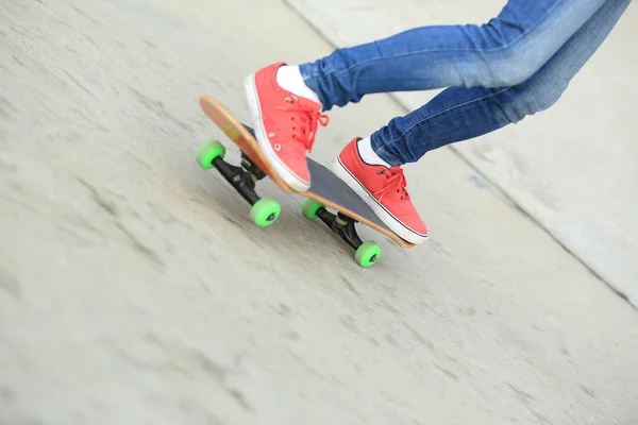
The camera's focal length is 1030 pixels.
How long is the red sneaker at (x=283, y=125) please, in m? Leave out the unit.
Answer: 0.24
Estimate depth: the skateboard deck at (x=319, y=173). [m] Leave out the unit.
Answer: 2.15
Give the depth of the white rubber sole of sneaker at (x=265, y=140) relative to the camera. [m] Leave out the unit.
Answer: 1.95
